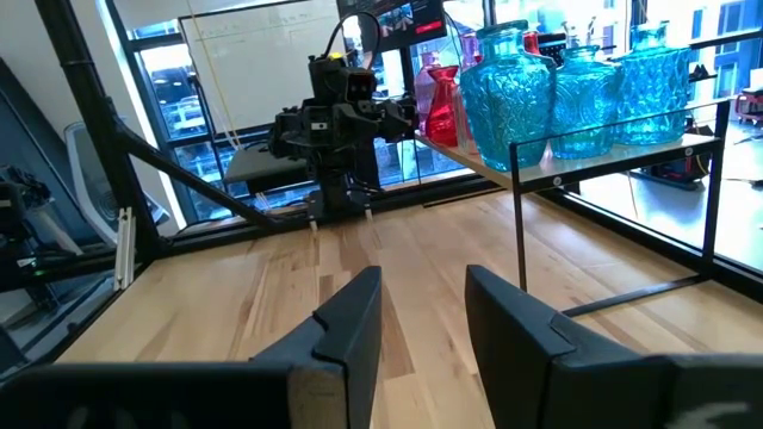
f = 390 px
Prompt: L/R offset to the red vase located at (441,119) from the tips (inches)?
Response: I'd say 2.4 inches to the right.

Prompt: Report the depth value at the red vase located at (441,119). [inches]
Response: It's 20.6 inches away.

